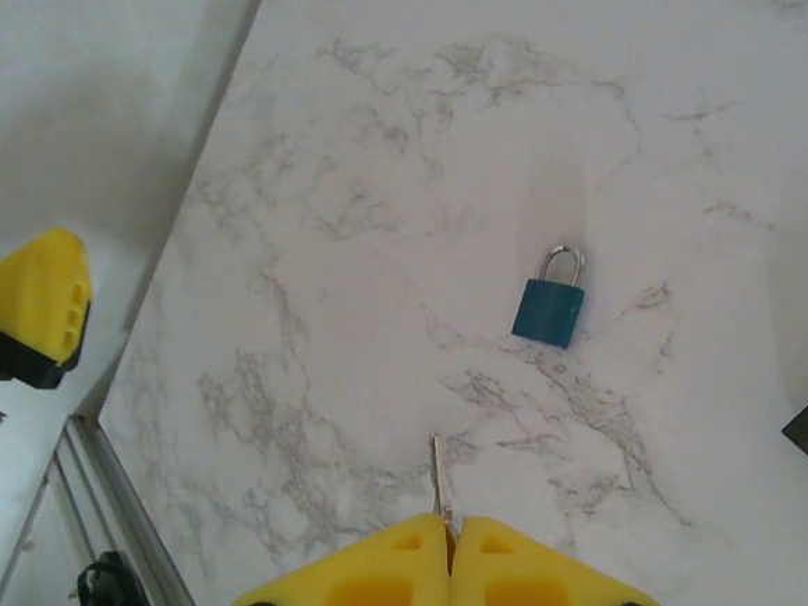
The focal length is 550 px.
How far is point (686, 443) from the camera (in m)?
0.181
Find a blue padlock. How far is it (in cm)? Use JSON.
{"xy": [549, 304], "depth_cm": 21.5}
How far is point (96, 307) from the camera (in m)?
0.566
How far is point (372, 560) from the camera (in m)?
0.074
